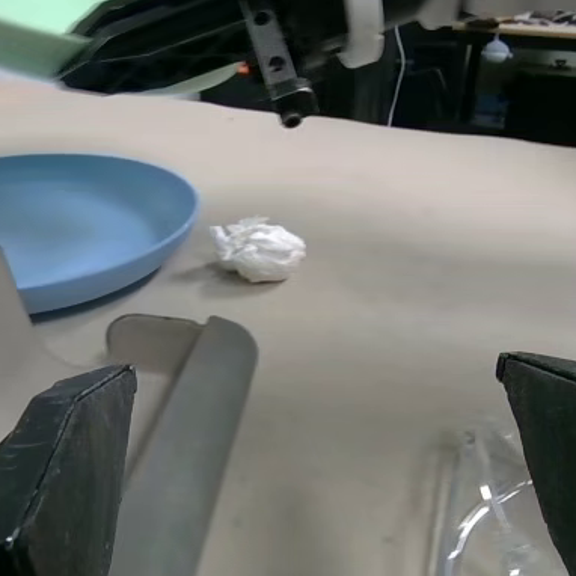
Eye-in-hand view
I need the white tissue at the mint green plate near [18, 30]. Do I move it left or right in the picture?
A: left
B: right
A
With fingers that open to 0.02 m, is the white tissue narrow enough for the gripper to close around it?
A: Yes
B: No
B
Choose down or up: on screen, which way is the light blue plate near [82, 223] from the mint green plate near [18, 30]?
A: down
B: up
A
